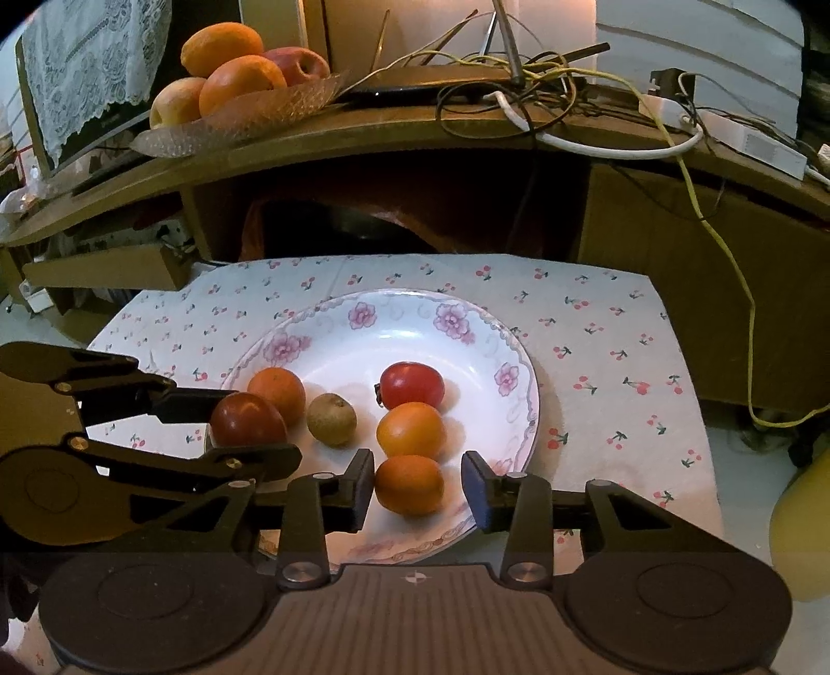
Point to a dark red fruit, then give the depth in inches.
[246, 421], 6 inches
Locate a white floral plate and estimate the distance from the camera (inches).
[467, 342], 9 inches
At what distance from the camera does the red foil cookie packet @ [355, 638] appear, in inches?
no red foil cookie packet visible
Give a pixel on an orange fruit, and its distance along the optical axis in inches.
[409, 483], 5 inches
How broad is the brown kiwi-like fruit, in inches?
~1 inch
